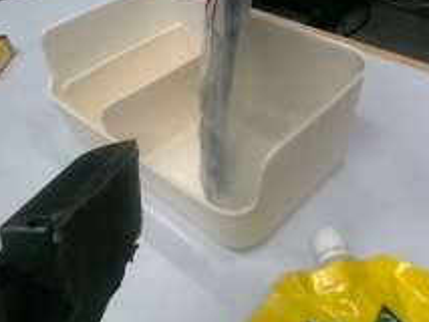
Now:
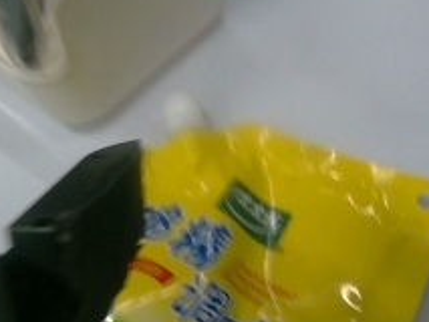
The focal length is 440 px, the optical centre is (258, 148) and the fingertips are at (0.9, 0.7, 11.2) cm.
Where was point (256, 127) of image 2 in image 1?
[394, 260]
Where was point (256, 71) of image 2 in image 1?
[378, 206]
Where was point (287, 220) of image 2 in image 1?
out of view
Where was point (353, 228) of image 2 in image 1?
out of view
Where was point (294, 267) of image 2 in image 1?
out of view
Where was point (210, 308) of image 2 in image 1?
out of view
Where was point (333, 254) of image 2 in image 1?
out of view
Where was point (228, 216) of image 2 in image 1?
out of view
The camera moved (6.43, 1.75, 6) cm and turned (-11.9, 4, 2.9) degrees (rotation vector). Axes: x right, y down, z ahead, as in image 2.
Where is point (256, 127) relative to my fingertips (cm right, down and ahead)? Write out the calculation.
In image 1: (394, 260)
Lens distortion: small
Without the rotation = (394, 260) rotated by (11.9, -4, -2.9) degrees = (361, 159)
Parallax in x = 361 - 256 = 105 px
Pixels from centre = 361 - 258 = 103 px
Depth = (focal length * move right - pixels from centre * move ahead) / parallax = (440 * 6.43 - 103 * 6) / 105 = (2829.2 - 618) / 105 = 2211.2 / 105 = 21.1 cm
Right of the camera = (x - centre x) * depth / focal length = (256 - 258) * 21.1 / 440 = -0.1 cm
Down from the camera = (y - centre y) * depth / focal length = (127 - 148) * 21.1 / 440 = -1.0 cm
From the fingertips = (right, down, depth) - fingertips = (-0.1, -1.0, 21.1) - (0.9, 0.7, 11.2) = (-1.0, -1.7, 9.9) cm
Would the fingertips close on that exact spot? no
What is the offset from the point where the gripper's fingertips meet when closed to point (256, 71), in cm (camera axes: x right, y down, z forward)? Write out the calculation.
In image 1: (378, 206)
Lens distortion: small
Without the rotation = (378, 206) rotated by (11.9, -4, -2.9) degrees = (345, 109)
Parallax in x = 345 - 256 = 89 px
Pixels from centre = 345 - 258 = 87 px
Depth = (focal length * move right - pixels from centre * move ahead) / parallax = (440 * 6.43 - 87 * 6) / 89 = (2829.2 - 522) / 89 = 2307.2 / 89 = 25.9 cm
Right of the camera = (x - centre x) * depth / focal length = (256 - 258) * 25.9 / 440 = -0.1 cm
Down from the camera = (y - centre y) * depth / focal length = (71 - 148) * 25.9 / 440 = -4.5 cm
From the fingertips = (right, down, depth) - fingertips = (-0.1, -4.5, 25.9) - (0.9, 0.7, 11.2) = (-1.0, -5.2, 14.7) cm
Would the fingertips close on that exact spot? no
